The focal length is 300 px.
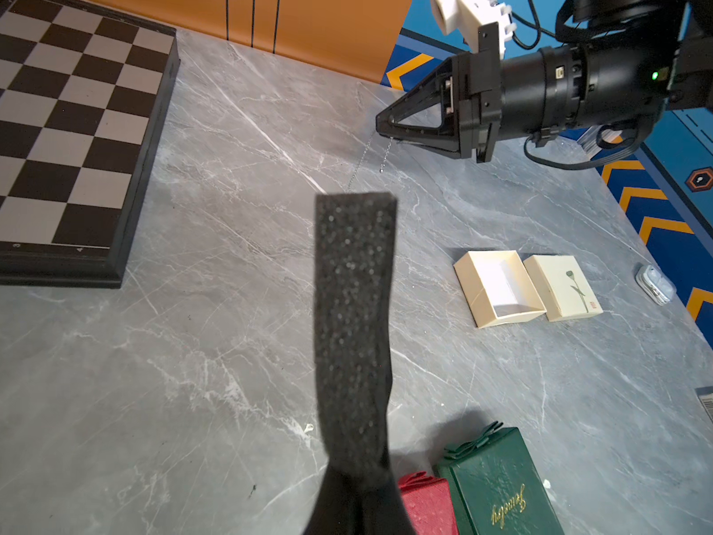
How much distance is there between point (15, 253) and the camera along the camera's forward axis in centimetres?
21.0

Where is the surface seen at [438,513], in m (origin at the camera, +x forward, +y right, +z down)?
(0.227, 0.062, 0.172)

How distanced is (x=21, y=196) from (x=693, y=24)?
1.516ft

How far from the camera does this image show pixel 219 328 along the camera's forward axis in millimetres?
268

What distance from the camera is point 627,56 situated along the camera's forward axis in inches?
7.69

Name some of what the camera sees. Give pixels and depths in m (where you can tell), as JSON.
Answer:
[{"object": "black foam insert", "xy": [353, 300]}, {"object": "printed flower stem", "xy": [571, 276], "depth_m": 0.438}]

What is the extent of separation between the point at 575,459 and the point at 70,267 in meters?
0.50

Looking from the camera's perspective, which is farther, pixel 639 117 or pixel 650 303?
pixel 650 303

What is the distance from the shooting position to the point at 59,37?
1.007 ft

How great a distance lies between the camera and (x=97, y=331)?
9.36 inches

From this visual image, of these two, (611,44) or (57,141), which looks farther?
(57,141)

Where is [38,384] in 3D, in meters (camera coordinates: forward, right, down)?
(0.214, -0.222, 0.076)

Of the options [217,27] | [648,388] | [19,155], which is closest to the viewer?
[19,155]

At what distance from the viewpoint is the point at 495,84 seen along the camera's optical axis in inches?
8.11

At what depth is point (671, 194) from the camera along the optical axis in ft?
2.06

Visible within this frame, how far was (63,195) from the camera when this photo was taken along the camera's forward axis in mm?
239

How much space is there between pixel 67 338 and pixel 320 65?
0.52 metres

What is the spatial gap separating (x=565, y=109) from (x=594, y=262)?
16.07 inches
